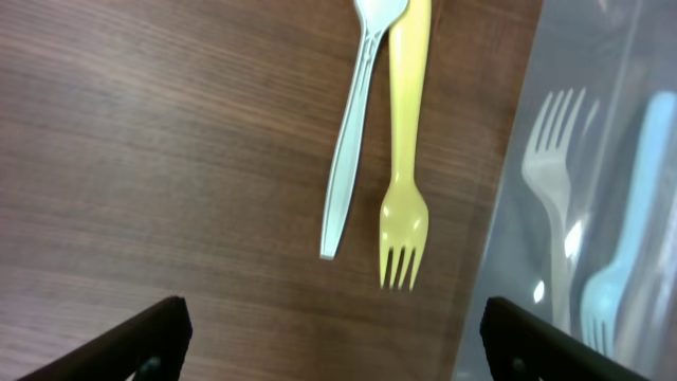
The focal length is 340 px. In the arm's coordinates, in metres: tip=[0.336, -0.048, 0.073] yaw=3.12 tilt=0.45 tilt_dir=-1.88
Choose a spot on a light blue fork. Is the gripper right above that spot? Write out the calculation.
Light blue fork: at (605, 287)
Where the gripper would land: (315, 251)
Gap right in the picture ≈ 0.174 m
Gap up in the picture ≈ -0.025 m
Picture right, in the arm's axes = (cos(yaw), sin(yaw)) = (cos(3.12), sin(3.12)) = (-1.000, 0.022)
Picture up, in the arm's axes = (-sin(yaw), cos(yaw)) = (-0.022, -1.000)
Move = gap right × picture right + gap up × picture up = 0.174 × (-1.000, 0.022) + (-0.025) × (-0.022, -1.000) = (-0.173, 0.029) m
Goal = tip + move = (0.336, -0.048) + (-0.173, 0.029) = (0.163, -0.019) m
Distance to move = √((-0.173)² + 0.029²) = 0.175 m
Lined up (within 0.02 m)? 0.175 ≥ 0.02, so no
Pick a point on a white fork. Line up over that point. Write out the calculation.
White fork: at (544, 163)
Where the gripper would land: (315, 251)
Gap right in the picture ≈ 0.130 m
Gap up in the picture ≈ 0.048 m
Picture right, in the arm's axes = (cos(yaw), sin(yaw)) = (cos(3.12), sin(3.12)) = (-1.000, 0.022)
Picture up, in the arm's axes = (-sin(yaw), cos(yaw)) = (-0.022, -1.000)
Move = gap right × picture right + gap up × picture up = 0.130 × (-1.000, 0.022) + 0.048 × (-0.022, -1.000) = (-0.131, -0.045) m
Goal = tip + move = (0.336, -0.048) + (-0.131, -0.045) = (0.205, -0.093) m
Distance to move = √((-0.131)² + (-0.045)²) = 0.139 m
Lined up already (within 0.02 m)? 0.139 ≥ 0.02, so no
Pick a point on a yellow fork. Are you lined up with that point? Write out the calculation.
Yellow fork: at (403, 207)
Where the gripper would land: (315, 251)
Gap right in the picture ≈ 0.045 m
Gap up in the picture ≈ 0.023 m
Picture right, in the arm's axes = (cos(yaw), sin(yaw)) = (cos(3.12), sin(3.12)) = (-1.000, 0.022)
Picture up, in the arm's axes = (-sin(yaw), cos(yaw)) = (-0.022, -1.000)
Move = gap right × picture right + gap up × picture up = 0.045 × (-1.000, 0.022) + 0.023 × (-0.022, -1.000) = (-0.046, -0.022) m
Goal = tip + move = (0.336, -0.048) + (-0.046, -0.022) = (0.290, -0.070) m
Distance to move = √((-0.046)² + (-0.022)²) = 0.051 m
Lined up (within 0.02 m)? 0.051 ≥ 0.02, so no
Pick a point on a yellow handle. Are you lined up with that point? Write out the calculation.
Yellow handle: at (409, 31)
Where the gripper would land: (315, 251)
Gap right in the picture ≈ 0.047 m
Gap up in the picture ≈ 0.114 m
Picture right, in the arm's axes = (cos(yaw), sin(yaw)) = (cos(3.12), sin(3.12)) = (-1.000, 0.022)
Picture up, in the arm's axes = (-sin(yaw), cos(yaw)) = (-0.022, -1.000)
Move = gap right × picture right + gap up × picture up = 0.047 × (-1.000, 0.022) + 0.114 × (-0.022, -1.000) = (-0.050, -0.113) m
Goal = tip + move = (0.336, -0.048) + (-0.050, -0.113) = (0.286, -0.161) m
Distance to move = √((-0.050)² + (-0.113)²) = 0.124 m
Lined up (within 0.02 m)? 0.124 ≥ 0.02, so no
